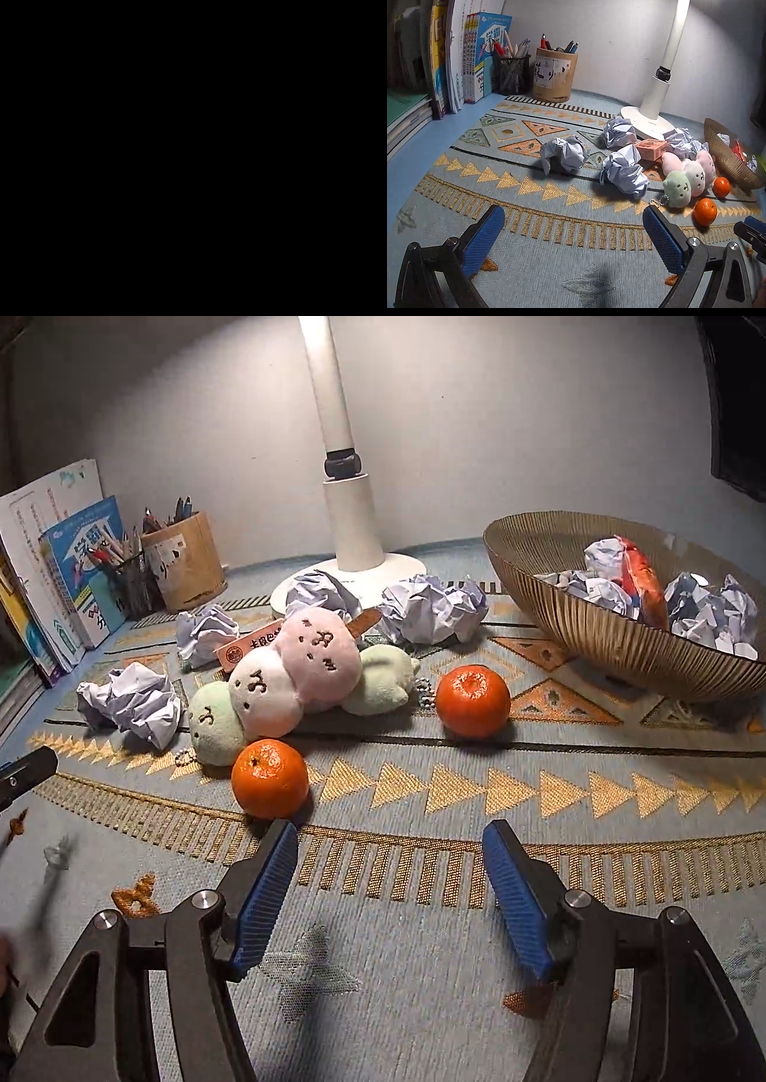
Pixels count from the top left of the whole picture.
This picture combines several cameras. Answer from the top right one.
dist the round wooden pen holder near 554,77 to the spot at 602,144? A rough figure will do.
7 inches.
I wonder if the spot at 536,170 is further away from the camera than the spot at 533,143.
No.
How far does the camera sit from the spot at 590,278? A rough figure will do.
4 inches.
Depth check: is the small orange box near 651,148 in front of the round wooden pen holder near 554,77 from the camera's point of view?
Yes.
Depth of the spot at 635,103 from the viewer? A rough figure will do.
17 inches.
